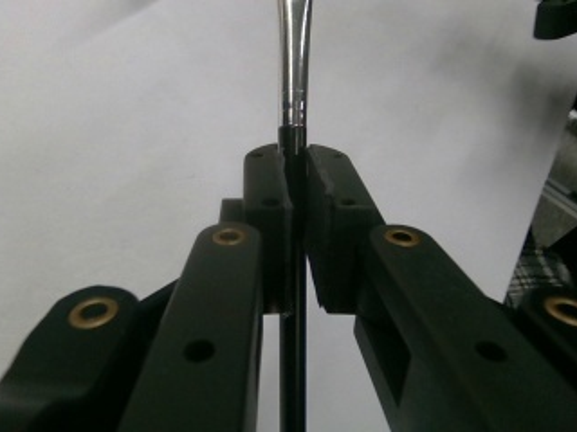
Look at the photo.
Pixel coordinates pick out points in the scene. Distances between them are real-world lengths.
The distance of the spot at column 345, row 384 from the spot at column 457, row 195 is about 148 mm.
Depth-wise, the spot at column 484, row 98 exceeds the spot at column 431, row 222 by 76 mm.
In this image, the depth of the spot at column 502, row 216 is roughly 264 mm.
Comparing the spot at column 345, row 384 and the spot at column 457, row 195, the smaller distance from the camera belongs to the spot at column 345, row 384.
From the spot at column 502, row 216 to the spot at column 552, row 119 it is 134 mm.
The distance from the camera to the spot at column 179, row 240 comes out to 196 mm.
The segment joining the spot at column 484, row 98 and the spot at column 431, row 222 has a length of 143 mm.
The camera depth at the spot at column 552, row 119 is 335 mm.
